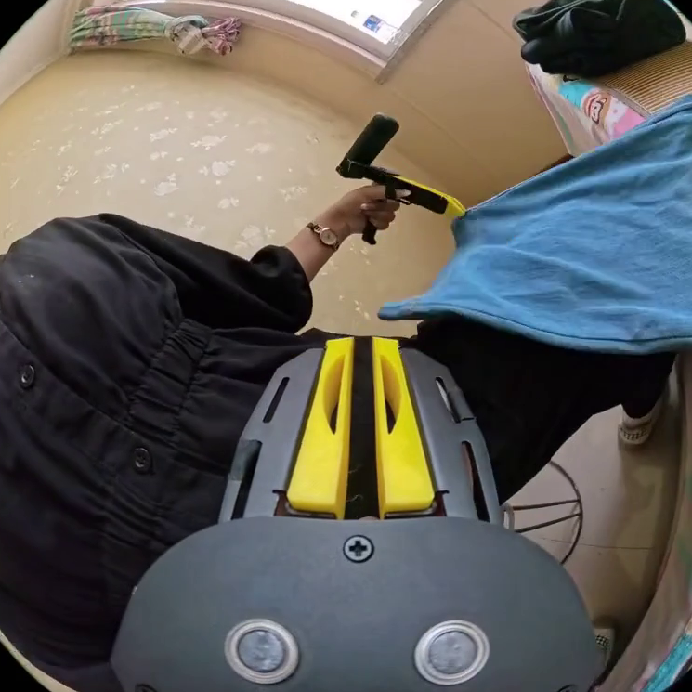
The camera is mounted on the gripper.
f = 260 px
Prompt: Say which is more distant from the camera: point (481, 140) or point (150, 202).
Response: Point (481, 140).

Prompt: Estimate the distance between the camera and point (210, 172).
Response: ~0.697m.

Prompt: What depth does the camera see point (461, 185) at?
Response: ~1.256m.

Prompt: Find the distance between point (499, 167) and the camera.
Response: ~1.049m.

Prompt: Where along the depth axis is point (477, 150), counting from the camera?
Response: ~1.011m.

Prompt: depth of point (508, 157)
Response: ~0.968m.

Prompt: For the log: distance between point (508, 157) and point (461, 185)?
Response: ~0.332m.

